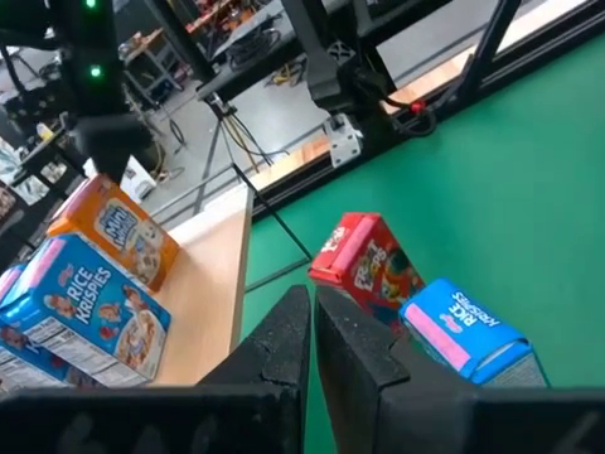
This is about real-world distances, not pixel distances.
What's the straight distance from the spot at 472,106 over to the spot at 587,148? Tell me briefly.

About 19.6 centimeters, straight-line.

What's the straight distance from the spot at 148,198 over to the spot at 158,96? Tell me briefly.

About 225.9 centimeters, straight-line.

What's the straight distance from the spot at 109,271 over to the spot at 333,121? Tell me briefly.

About 54.2 centimeters, straight-line.

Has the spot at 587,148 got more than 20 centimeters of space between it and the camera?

yes

